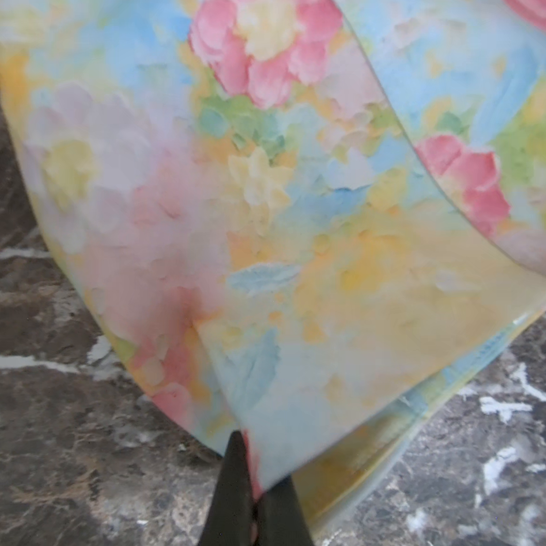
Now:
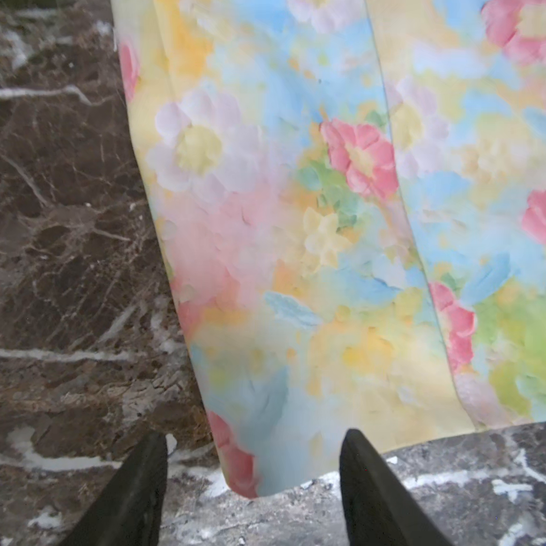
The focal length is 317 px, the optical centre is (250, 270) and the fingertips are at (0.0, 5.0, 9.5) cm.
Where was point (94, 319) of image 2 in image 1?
[22, 215]
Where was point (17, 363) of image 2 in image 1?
out of view
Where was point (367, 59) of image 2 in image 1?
out of view
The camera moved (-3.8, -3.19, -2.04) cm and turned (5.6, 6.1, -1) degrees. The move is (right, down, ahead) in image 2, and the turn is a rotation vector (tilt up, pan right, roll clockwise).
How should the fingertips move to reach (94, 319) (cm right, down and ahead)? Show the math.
In image 1: (22, 215)
Lens distortion: small
Corrected for the turn = (22, 215) rotated by (-5.6, -6.1, 1) degrees = (-29, 239)
Disparity in x = -29 − 94 = -123 px
Pixels from centre = -29 − 250 = -279 px
Depth = (focal length × move right − pixels from centre × move ahead) ÷ disparity = (317 × (-3.8) − (-279) × (-2.04)) ÷ (-123) = (-1204.6 − 569.16) ÷ (-123) = -1773.76 ÷ (-123) = 14.4 cm
Right of the camera = (x − centre x) × depth ÷ focal length = (94 − 250) × 14.4 ÷ 317 = -7.1 cm
Down from the camera = (y − centre y) × depth ÷ focal length = (319 − 270) × 14.4 ÷ 317 = 2.2 cm
Offset = (right, down, depth) − fingertips = (-7.1, 2.2, 14.4) − (0.0, 5.0, 9.5) = (-7.1, -2.8, 4.9) cm
Between the fingers? no
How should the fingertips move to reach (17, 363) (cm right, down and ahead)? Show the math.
In image 1: out of view, so can't triangulate
Estimated depth ≈ 13.9 cm
Right of the camera ≈ -10.2 cm
Down from the camera ≈ 3.8 cm
Offset = (right, down, depth) − fingertips = (-10.2, 3.8, 13.9) − (0.0, 5.0, 9.5) = (-10.2, -1.2, 4.4) cm
Between the fingers? no
